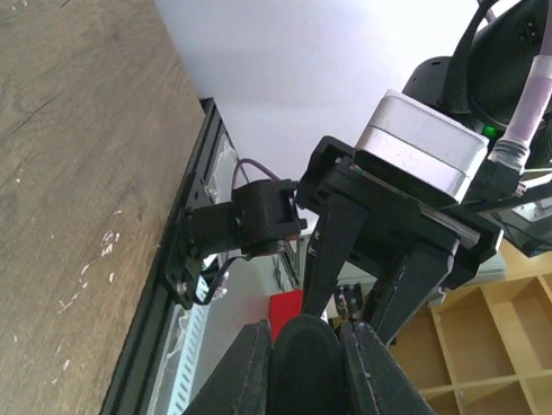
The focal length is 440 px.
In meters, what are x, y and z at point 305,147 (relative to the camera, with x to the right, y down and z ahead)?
(0.060, -0.121, 0.878)

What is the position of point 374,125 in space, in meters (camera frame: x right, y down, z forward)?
(0.036, -0.030, 0.158)

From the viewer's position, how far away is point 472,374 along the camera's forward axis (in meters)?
3.445

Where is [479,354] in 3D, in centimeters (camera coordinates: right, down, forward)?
(165.6, 119.7, 352.8)

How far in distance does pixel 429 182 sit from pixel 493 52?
10.6 cm

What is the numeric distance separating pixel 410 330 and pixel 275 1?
3.642 meters

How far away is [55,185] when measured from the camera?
370 mm

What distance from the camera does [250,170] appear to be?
897 millimetres

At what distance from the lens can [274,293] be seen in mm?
925

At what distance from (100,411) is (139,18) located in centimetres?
46.5

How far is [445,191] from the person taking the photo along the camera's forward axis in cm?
14.9

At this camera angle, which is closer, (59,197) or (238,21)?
(59,197)

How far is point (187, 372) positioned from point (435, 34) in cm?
63.3

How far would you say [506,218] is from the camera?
2.728ft

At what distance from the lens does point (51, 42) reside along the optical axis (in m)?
0.400

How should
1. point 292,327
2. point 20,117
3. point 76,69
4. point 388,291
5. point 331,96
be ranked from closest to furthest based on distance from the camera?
point 292,327 → point 388,291 → point 20,117 → point 76,69 → point 331,96

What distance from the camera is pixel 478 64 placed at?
8.61 inches

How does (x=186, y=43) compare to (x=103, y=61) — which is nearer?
(x=103, y=61)

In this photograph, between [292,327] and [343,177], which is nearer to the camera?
[292,327]

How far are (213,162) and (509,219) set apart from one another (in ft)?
1.867

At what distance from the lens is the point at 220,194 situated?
2.416ft

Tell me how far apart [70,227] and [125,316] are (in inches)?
4.05

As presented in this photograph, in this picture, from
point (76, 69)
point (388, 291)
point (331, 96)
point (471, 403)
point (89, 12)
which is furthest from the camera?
point (471, 403)
